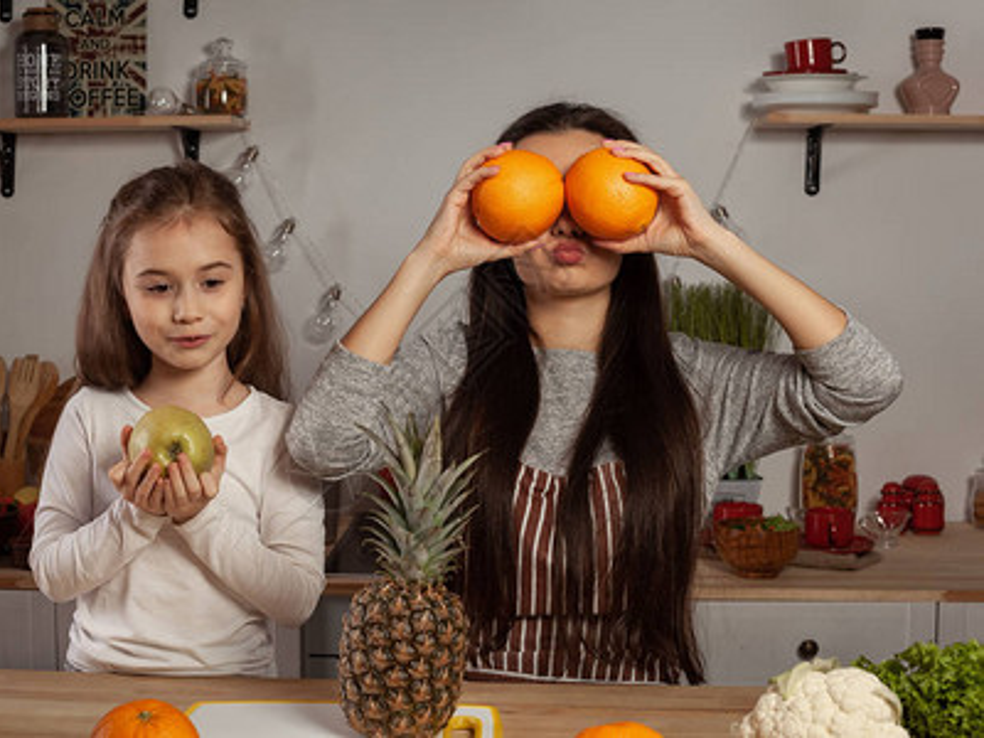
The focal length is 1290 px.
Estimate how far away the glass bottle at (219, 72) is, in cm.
263.6
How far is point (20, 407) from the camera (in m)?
2.695
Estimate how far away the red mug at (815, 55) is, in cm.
250.6
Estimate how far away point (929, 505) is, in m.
2.549
